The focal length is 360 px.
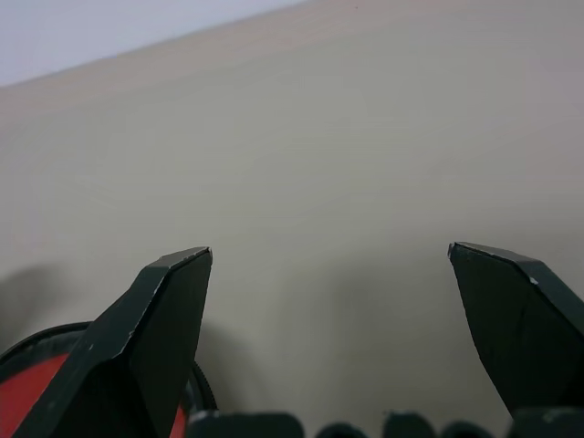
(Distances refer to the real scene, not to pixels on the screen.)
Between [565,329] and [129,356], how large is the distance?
73 mm

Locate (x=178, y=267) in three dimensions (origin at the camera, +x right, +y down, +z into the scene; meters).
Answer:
(-0.023, 0.011, 0.078)

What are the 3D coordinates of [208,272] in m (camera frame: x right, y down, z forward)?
(-0.022, 0.015, 0.100)

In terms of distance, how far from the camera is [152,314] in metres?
0.064

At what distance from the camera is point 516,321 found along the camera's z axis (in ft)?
0.237

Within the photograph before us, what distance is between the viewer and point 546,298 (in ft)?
0.214

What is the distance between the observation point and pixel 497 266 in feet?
0.258

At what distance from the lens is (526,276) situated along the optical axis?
2.79 inches

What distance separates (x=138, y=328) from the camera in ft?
0.199

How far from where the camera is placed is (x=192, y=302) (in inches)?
3.30

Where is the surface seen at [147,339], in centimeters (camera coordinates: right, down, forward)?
(-2.4, 2.1, 6.2)

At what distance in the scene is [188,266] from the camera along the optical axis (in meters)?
0.082

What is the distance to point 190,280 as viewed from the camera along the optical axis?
0.083 m
